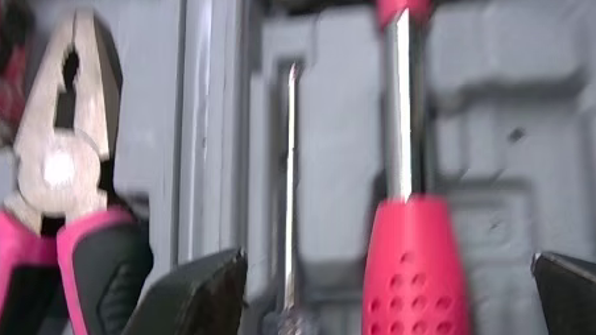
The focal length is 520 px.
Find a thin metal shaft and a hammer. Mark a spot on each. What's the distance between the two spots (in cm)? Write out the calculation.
Thin metal shaft: pixel (405, 136), depth ≈ 12.0 cm
Hammer: pixel (417, 325), depth ≈ 10.7 cm
Offset in the image plane ≈ 4.2 cm
Depth offset = 12.0 - 10.7 = 1.3 cm
Distance = sqrt(offset in the image plane^2 + depth offset^2) = sqrt(4.2^2 + 1.3^2) = 4.4 cm
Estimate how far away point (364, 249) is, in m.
0.119
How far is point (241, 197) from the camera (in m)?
0.123
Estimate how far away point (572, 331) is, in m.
0.092
